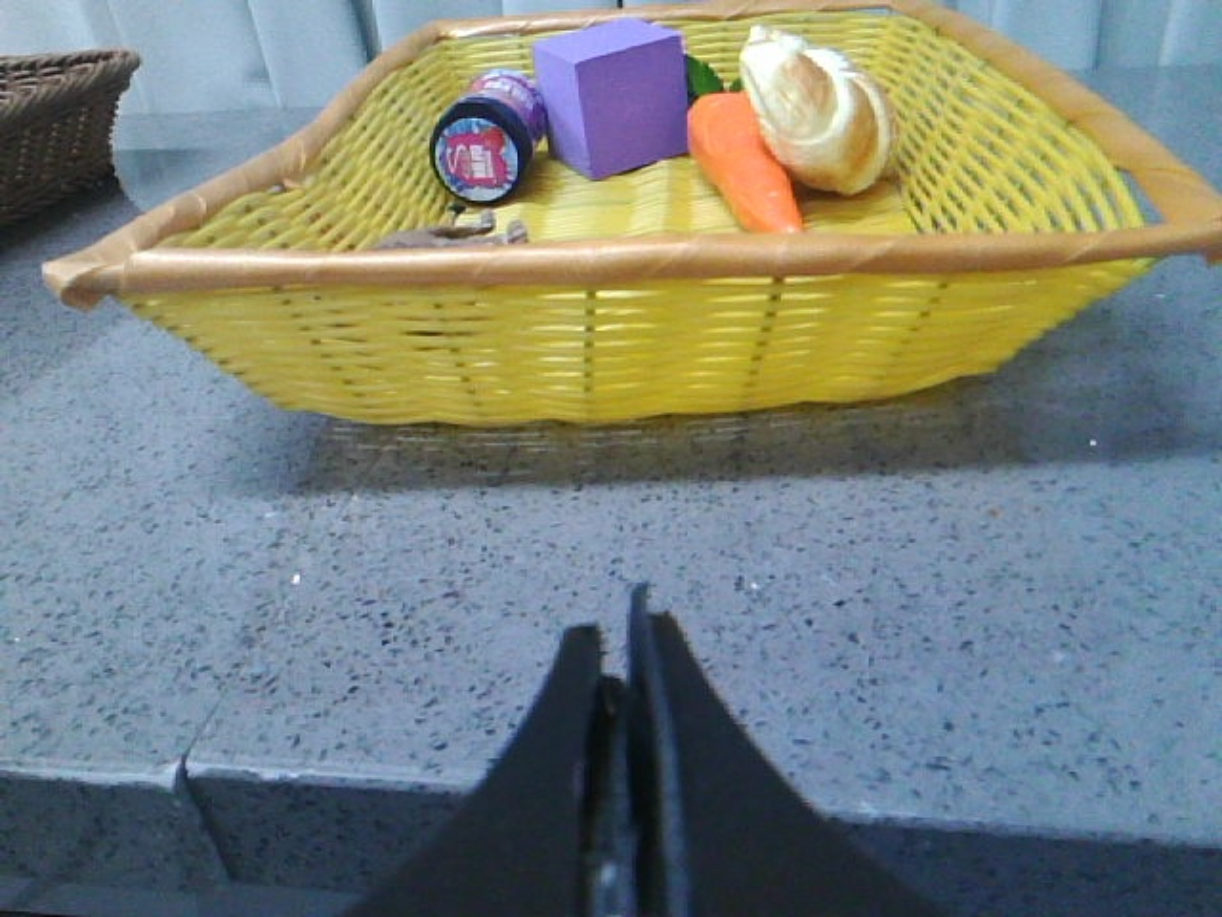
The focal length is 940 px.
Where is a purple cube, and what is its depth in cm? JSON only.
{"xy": [613, 77], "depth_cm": 46.4}
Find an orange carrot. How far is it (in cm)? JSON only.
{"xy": [728, 148], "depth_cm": 43.2}
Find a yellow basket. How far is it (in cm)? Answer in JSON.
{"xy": [638, 306], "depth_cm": 23.6}
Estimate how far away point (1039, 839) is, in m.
0.169
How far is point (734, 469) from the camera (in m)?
0.270
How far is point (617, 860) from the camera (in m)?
0.097
